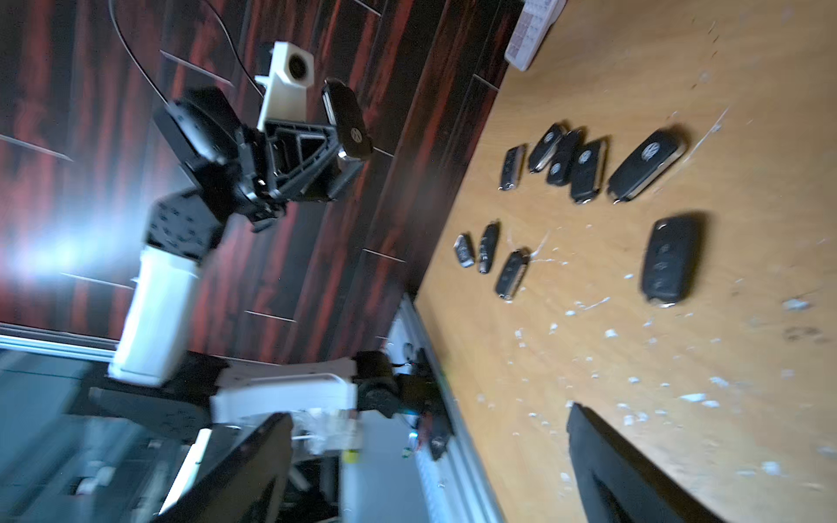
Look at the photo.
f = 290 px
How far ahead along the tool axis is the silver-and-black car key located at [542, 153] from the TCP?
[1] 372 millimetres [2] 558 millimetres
[1]
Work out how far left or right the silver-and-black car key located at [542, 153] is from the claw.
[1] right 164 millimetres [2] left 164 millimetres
[1]
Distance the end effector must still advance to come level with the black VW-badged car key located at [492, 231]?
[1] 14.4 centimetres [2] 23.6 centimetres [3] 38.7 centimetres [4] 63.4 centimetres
[3]
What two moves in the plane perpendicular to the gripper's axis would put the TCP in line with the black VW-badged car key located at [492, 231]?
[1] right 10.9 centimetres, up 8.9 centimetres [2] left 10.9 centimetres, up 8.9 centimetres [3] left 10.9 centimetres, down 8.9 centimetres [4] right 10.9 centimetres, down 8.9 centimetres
[4]
